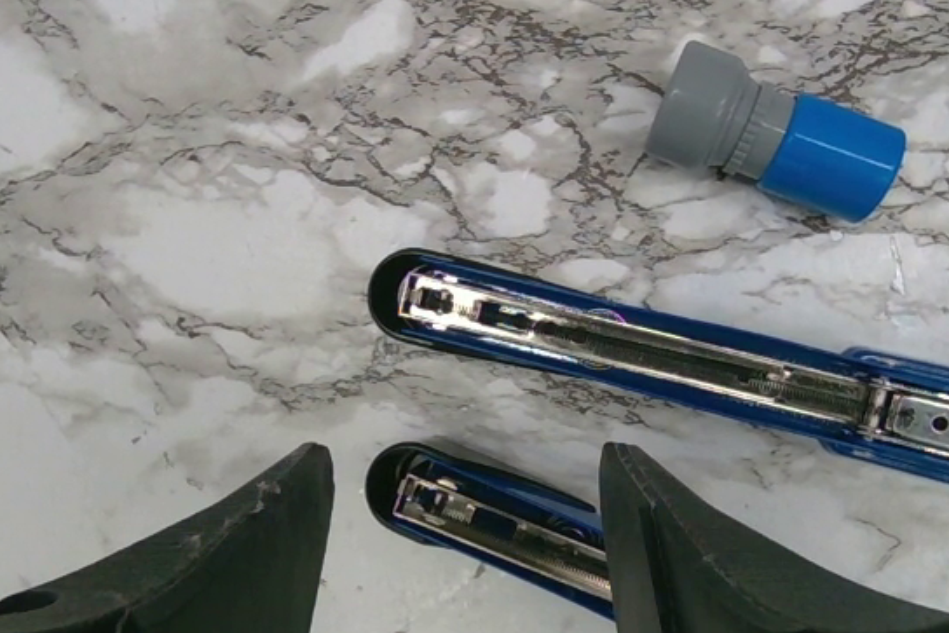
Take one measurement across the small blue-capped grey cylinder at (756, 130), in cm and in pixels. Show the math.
Actual span ~ 6.4 cm
Edge pixels: (665, 95), (891, 182)
Span in the image = sqrt((891 - 665)**2 + (182 - 95)**2) = 242 px
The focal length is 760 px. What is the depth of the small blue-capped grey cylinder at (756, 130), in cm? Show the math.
Distance from the camera = focal length * actual span / span in the image = 760 * 6.4 / 242 = 20.1 cm
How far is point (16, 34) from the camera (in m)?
0.260
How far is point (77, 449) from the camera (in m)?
0.264
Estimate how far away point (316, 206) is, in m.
0.247
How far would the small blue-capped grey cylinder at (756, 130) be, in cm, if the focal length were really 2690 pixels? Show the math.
Distance from the camera = focal length * actual span / span in the image = 2690 * 6.4 / 242 = 71.1 cm
